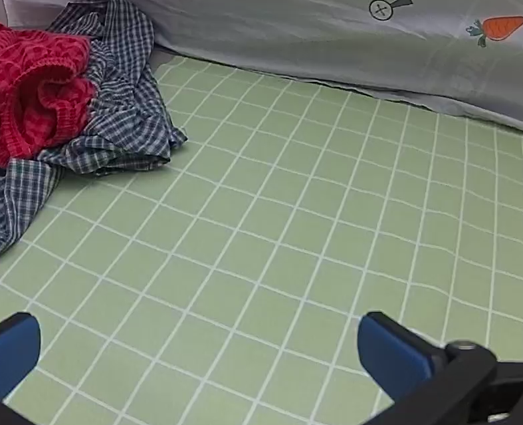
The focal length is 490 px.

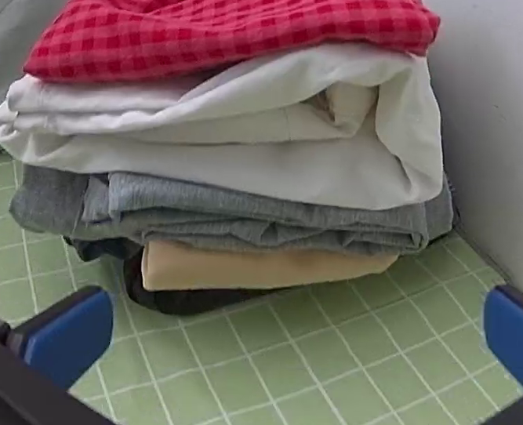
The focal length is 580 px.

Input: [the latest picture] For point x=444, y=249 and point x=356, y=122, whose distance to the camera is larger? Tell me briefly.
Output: Farther: point x=444, y=249
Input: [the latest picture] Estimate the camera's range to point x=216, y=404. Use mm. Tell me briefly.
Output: Maybe 397 millimetres.
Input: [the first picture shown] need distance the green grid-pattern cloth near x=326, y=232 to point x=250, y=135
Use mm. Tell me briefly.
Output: I'd say 152 millimetres.
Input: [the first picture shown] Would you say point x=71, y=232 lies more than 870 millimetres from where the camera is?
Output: No.
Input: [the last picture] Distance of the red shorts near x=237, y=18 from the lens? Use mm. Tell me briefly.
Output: Around 334 millimetres.
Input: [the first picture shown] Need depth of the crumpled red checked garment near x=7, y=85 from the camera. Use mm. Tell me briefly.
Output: It's about 429 millimetres away.
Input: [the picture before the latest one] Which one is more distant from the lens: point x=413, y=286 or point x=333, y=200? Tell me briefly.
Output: I think point x=333, y=200.
